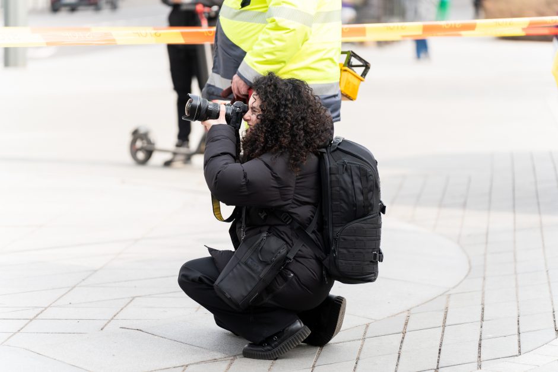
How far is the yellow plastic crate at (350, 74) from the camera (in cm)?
916.4
